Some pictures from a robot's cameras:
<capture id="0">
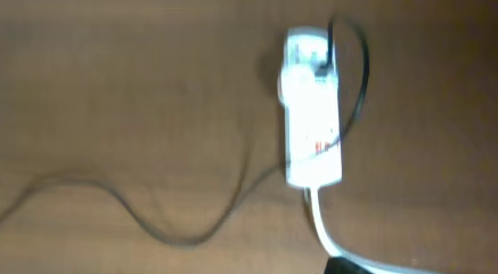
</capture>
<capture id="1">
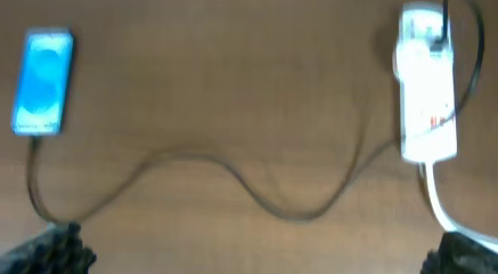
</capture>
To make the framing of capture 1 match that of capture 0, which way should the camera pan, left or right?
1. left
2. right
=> 2.
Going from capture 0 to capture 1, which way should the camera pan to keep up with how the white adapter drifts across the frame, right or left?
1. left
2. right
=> 2.
